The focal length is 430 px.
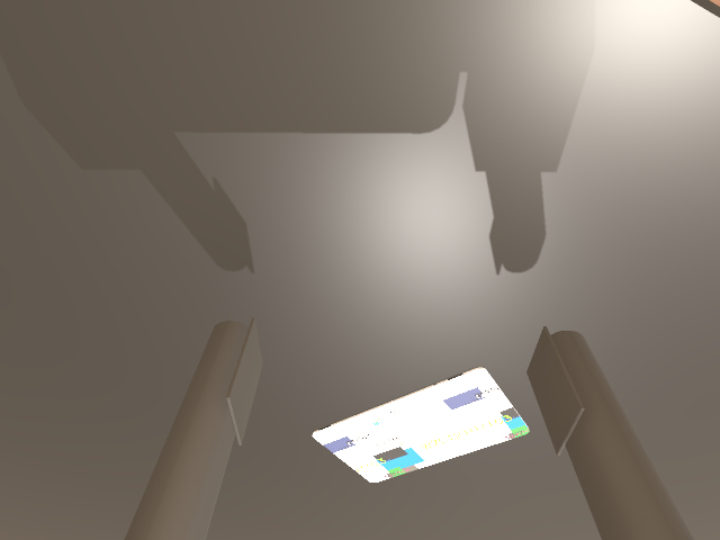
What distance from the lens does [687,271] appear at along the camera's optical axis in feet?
0.467

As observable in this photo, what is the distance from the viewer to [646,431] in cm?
19.8

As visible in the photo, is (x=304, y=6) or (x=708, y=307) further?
(x=708, y=307)

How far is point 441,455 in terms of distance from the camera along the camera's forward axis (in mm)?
208

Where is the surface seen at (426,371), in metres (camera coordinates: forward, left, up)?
(0.173, -0.027, -0.041)

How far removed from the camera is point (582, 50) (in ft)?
0.337

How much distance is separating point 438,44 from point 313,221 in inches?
2.29

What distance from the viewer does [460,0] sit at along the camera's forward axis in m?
0.097

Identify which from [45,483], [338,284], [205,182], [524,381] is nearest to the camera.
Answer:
[205,182]

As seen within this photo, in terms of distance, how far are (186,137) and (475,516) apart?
0.822ft

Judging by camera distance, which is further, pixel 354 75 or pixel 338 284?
pixel 338 284

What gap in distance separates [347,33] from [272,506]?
24.1cm

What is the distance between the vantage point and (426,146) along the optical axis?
117mm

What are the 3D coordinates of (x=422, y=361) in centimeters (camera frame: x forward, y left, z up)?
(16.9, -2.5, -3.6)

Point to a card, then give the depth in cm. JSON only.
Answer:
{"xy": [425, 426], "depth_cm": 19.4}

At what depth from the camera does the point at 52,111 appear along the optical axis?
11.2 cm

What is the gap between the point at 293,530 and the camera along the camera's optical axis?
0.857 feet
